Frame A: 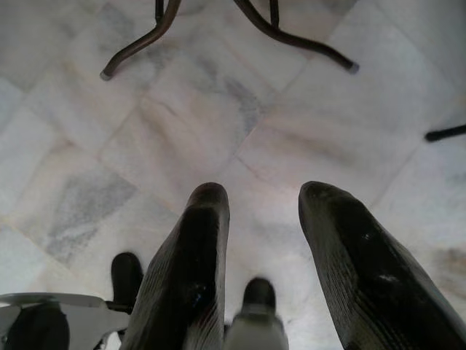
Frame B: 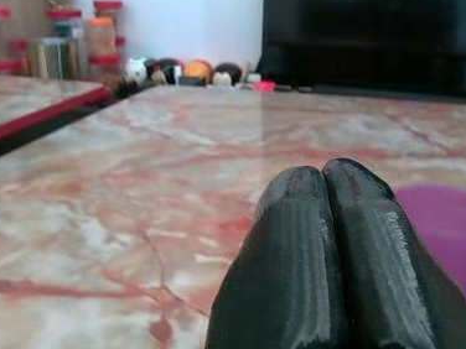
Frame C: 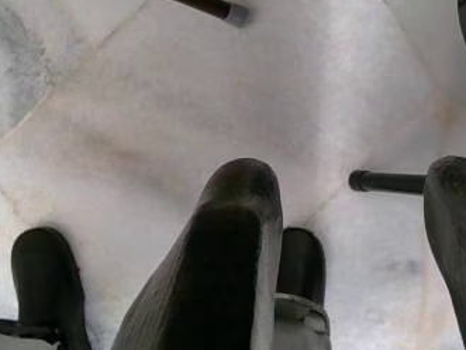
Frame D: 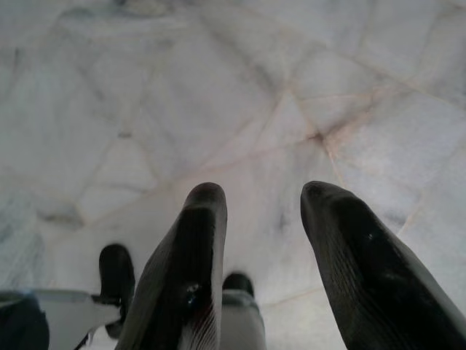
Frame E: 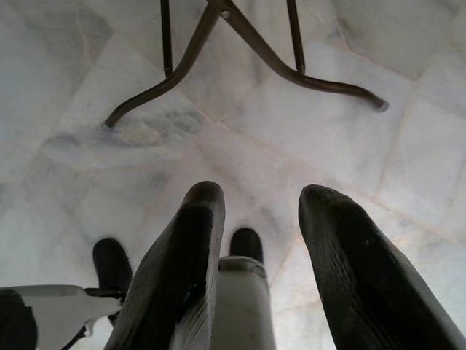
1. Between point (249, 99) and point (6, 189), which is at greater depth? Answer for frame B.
point (249, 99)
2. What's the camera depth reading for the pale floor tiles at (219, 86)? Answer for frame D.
73.1cm
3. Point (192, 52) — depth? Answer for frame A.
76.1cm
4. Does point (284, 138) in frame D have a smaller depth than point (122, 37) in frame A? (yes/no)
yes
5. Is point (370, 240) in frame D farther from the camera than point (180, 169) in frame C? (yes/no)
no
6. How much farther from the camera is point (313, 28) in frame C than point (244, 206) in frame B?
13.2cm
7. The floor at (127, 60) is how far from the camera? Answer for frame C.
68.8cm
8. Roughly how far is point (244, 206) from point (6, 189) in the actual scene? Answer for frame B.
26.2cm
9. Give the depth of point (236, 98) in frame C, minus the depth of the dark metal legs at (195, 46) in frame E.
21.5cm
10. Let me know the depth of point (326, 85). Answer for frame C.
65.4cm
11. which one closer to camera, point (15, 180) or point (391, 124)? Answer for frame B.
point (15, 180)
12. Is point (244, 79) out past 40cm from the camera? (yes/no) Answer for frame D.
yes
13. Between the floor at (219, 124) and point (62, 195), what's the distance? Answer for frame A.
42.1cm
